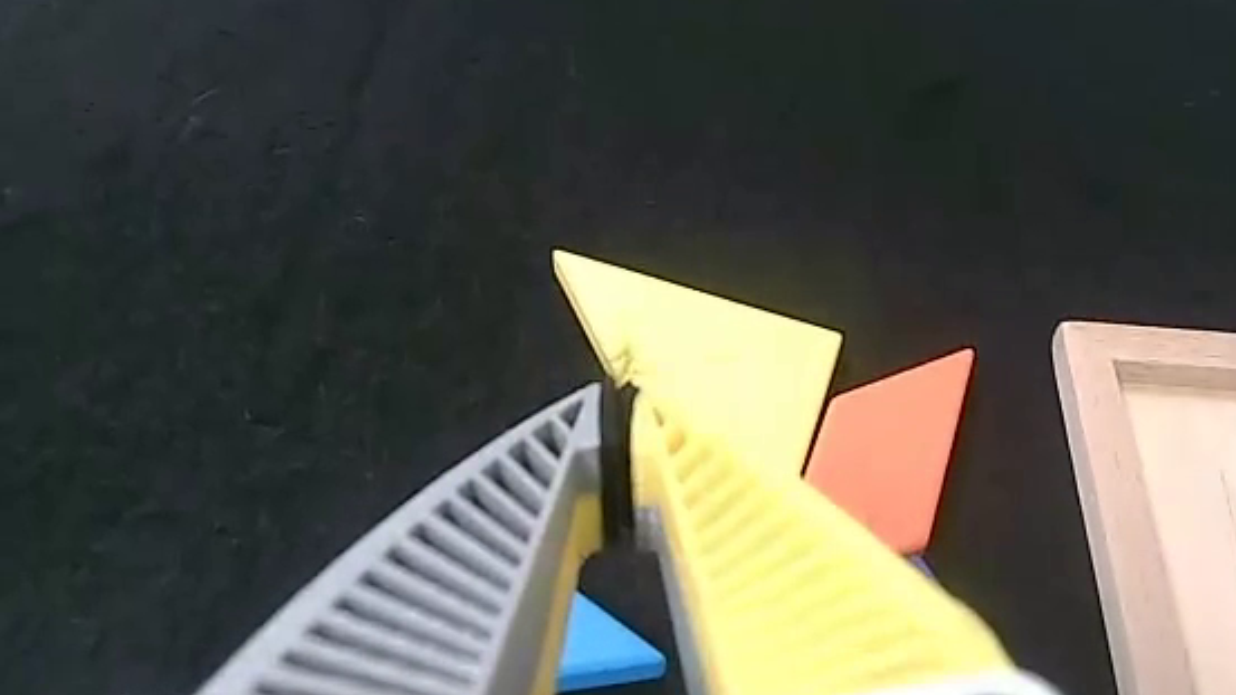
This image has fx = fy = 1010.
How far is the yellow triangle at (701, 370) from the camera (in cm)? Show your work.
True size ≈ 5.2 cm
Opposite edges: (587, 335), (820, 406)
Size in pixels = sqrt((820 - 587)^2 + (406 - 335)^2) = 244 px
Depth = focal length * true size / size in pixels = 1010 * 5.2 / 244 = 21.5 cm
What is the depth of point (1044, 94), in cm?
28.2
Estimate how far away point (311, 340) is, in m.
0.222
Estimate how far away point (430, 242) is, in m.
0.242
